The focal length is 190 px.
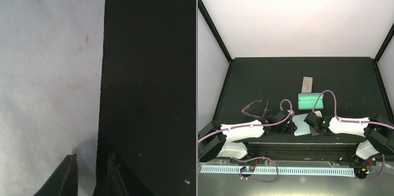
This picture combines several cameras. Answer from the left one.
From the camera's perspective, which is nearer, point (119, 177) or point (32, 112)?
point (119, 177)

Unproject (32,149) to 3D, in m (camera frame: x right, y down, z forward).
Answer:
(-0.034, 0.027, 0.094)

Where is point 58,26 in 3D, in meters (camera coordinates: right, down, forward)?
(-0.019, -0.035, 0.090)

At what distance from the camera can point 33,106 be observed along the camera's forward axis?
0.093 meters

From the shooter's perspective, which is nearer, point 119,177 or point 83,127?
point 119,177

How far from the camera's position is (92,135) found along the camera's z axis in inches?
3.74

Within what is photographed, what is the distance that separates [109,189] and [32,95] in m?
0.060

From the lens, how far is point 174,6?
90 mm

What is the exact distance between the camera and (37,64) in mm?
91

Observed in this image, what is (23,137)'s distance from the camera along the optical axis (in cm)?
9.4

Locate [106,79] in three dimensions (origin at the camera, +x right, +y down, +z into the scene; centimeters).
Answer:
(0.4, -0.9, 9.3)

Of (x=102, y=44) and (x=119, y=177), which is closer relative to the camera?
(x=119, y=177)

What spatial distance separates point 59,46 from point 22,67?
2.1 cm

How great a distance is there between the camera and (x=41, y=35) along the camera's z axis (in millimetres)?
90

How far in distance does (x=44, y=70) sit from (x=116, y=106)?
0.040m

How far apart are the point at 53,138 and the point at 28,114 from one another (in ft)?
0.057

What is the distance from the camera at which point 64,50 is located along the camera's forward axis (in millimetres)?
91

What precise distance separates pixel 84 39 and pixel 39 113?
0.043 meters

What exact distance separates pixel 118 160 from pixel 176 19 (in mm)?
72

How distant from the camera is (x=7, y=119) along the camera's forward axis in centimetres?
9.3

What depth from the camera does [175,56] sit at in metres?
0.093
